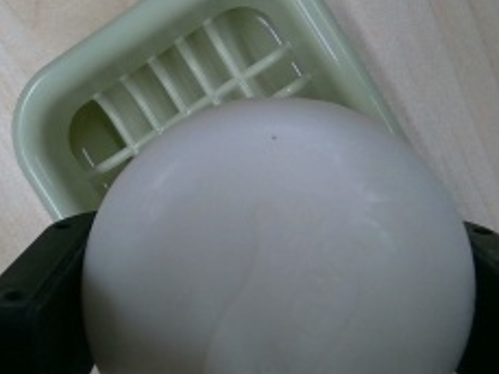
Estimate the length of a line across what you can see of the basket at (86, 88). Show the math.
Actual span ~ 8.1 cm
Opposite edges: (16, 116), (341, 34)
Apparent span = sqrt((341 - 16)**2 + (116 - 34)**2) = 335 px
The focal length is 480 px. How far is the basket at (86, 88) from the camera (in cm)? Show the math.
Depth = focal length * actual span / apparent span = 480 * 8.1 / 335 = 11.6 cm
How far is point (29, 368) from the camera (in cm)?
6.7
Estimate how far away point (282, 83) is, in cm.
12.3
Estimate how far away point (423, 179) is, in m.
0.073
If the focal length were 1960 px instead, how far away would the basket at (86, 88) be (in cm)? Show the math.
Depth = focal length * actual span / apparent span = 1960 * 8.1 / 335 = 47.4 cm
